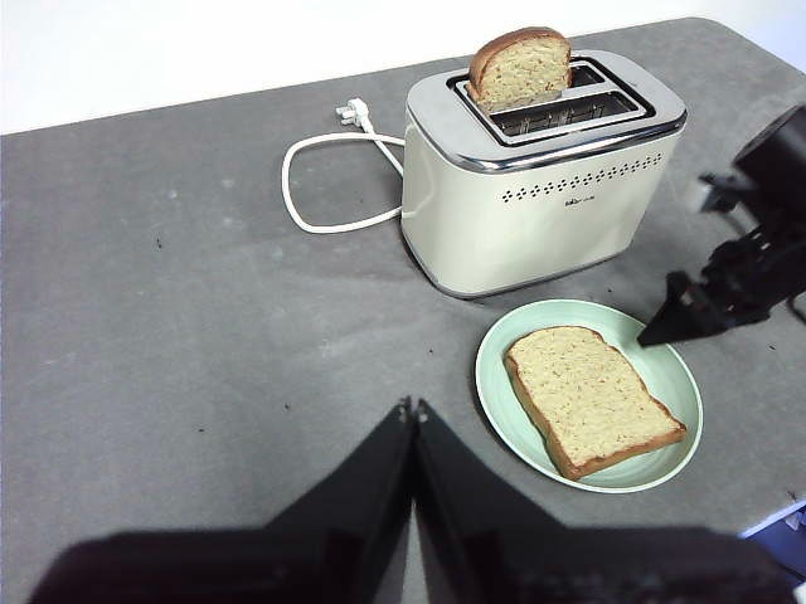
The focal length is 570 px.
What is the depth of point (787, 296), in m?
0.43
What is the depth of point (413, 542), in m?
0.44
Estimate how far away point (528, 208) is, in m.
0.51
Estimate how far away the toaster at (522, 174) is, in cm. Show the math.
Physical span ≈ 25.6 cm
Endpoints: (404, 193), (671, 151)
Apparent span = √((671 - 404)² + (193 - 151)²) = 270 px
Distance = focal length · physical span / apparent span = 570 · 25.6 / 270 = 54.0 cm
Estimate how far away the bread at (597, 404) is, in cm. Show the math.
Physical span ≈ 14.1 cm
Endpoints: (553, 327), (627, 457)
Apparent span = √((627 - 553)² + (457 - 327)²) = 150 px
Distance = focal length · physical span / apparent span = 570 · 14.1 / 150 = 53.6 cm
